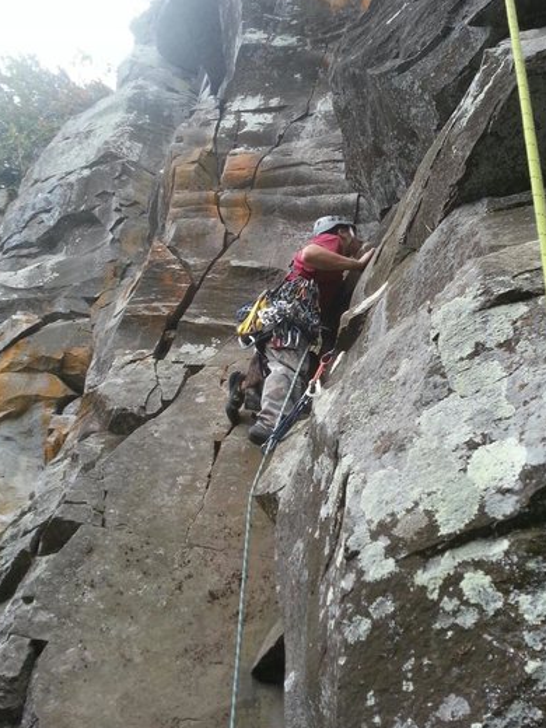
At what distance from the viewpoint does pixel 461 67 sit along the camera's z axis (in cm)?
574

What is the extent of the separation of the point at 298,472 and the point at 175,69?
1417 cm

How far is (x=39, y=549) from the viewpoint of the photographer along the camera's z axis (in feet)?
16.6

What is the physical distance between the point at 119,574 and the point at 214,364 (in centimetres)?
259

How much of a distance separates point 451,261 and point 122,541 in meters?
2.77

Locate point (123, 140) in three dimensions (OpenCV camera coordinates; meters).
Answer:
(-2.62, -3.93, 13.09)

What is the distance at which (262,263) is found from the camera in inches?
319

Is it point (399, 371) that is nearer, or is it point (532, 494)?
point (532, 494)

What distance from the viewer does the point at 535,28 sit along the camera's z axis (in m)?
5.30

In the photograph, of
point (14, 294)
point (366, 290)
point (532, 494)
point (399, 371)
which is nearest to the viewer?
point (532, 494)

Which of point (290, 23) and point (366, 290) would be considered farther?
point (290, 23)

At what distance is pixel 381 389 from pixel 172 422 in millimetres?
2900

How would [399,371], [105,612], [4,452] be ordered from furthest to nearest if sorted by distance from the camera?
[4,452] > [105,612] > [399,371]

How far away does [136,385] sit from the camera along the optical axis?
6.68 metres

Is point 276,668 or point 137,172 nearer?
point 276,668

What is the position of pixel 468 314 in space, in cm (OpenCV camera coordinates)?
(84, -21, 317)

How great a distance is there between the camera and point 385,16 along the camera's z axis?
7.52 metres

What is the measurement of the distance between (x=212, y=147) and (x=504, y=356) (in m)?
7.68

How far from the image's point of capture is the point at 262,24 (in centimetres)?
1105

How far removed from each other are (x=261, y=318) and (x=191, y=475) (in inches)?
57.0

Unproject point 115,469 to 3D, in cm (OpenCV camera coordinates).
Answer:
(-115, 77, 549)

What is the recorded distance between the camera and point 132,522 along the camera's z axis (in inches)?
199

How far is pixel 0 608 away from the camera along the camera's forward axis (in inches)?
197
